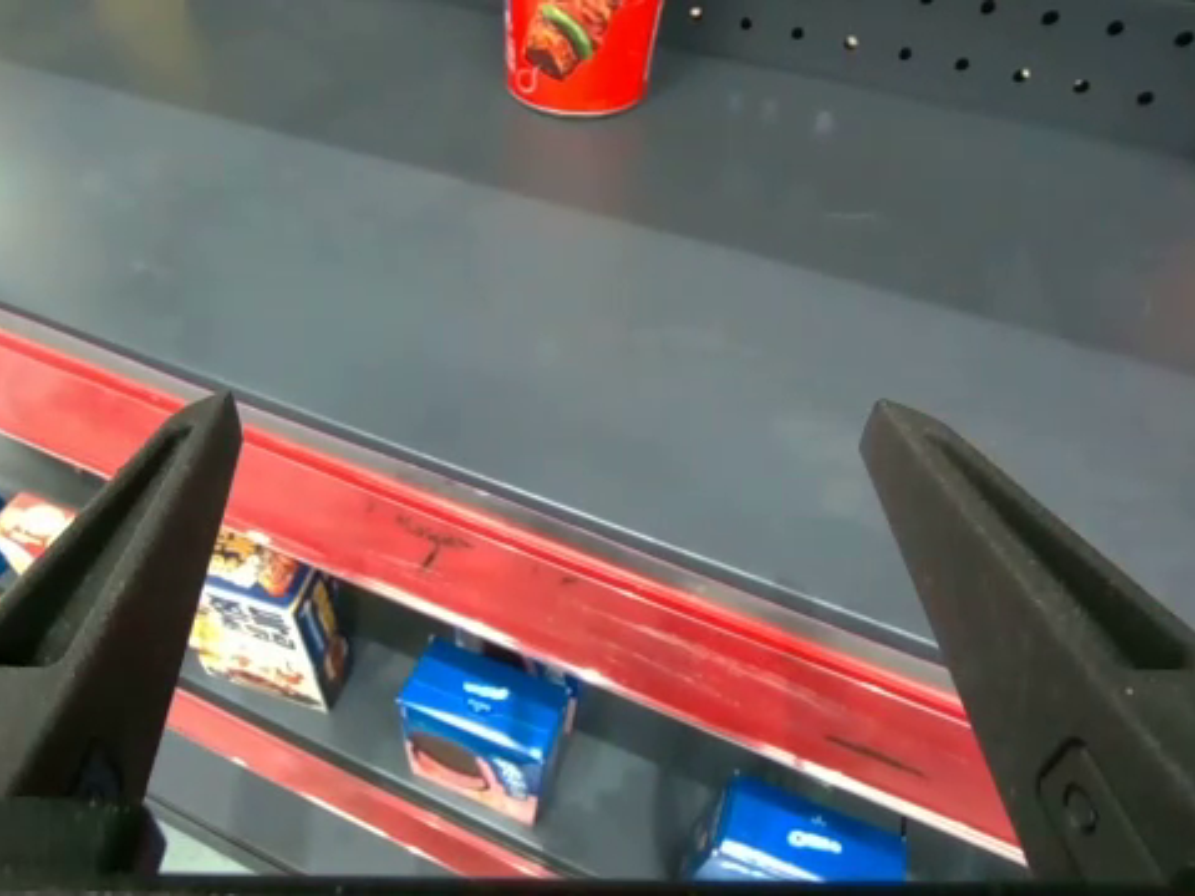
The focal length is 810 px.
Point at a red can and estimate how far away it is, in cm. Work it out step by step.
Position in the image: (578, 38)
Endpoints: (506, 58), (651, 58)
Size in the image = 651 − 506 = 145 px
Real size ≈ 6.7 cm
Distance = focal length × real size / size in the image = 810 × 6.7 / 145 = 37.4 cm
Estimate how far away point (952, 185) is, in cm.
36.0
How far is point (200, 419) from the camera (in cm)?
11.0
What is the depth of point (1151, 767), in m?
0.07
